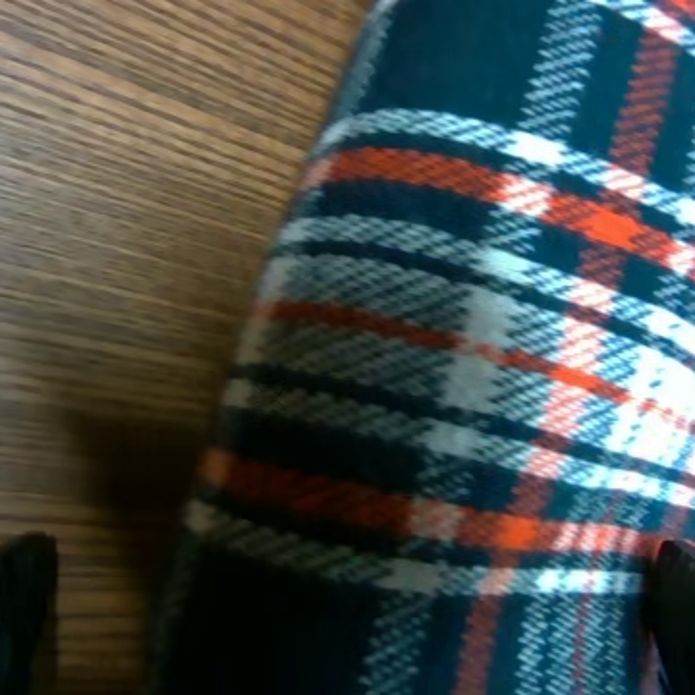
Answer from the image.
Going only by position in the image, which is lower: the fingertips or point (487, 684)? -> Point (487, 684)
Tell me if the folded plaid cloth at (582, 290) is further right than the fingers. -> Yes
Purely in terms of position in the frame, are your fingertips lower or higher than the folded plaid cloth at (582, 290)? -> Lower
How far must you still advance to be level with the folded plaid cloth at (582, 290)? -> 5 mm
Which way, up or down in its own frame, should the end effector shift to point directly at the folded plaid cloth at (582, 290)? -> Up
